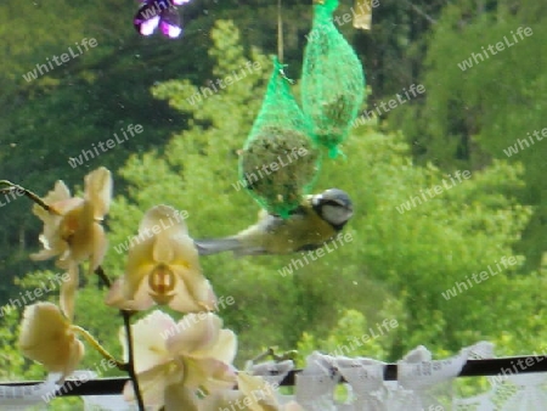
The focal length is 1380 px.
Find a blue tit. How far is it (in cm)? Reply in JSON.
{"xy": [288, 230], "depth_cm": 97.2}
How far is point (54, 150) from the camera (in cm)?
107.9
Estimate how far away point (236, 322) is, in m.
1.088
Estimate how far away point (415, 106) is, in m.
1.089
